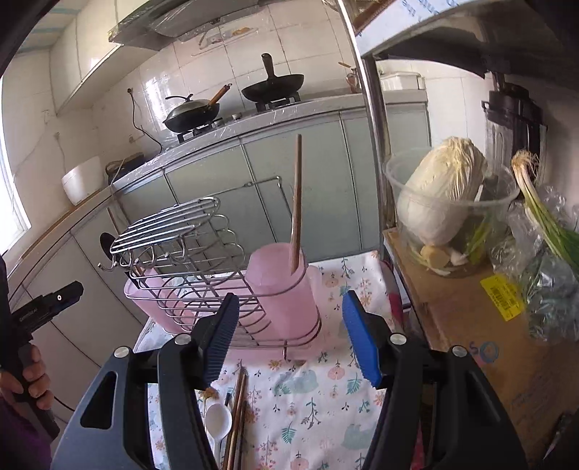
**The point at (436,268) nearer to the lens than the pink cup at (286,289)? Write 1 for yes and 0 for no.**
0

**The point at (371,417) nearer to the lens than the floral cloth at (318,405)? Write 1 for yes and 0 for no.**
1

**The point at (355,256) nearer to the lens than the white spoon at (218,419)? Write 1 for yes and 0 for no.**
0

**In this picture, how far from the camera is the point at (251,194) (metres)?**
0.918

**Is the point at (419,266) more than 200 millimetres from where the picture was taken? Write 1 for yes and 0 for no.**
1

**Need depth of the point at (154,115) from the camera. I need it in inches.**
45.5

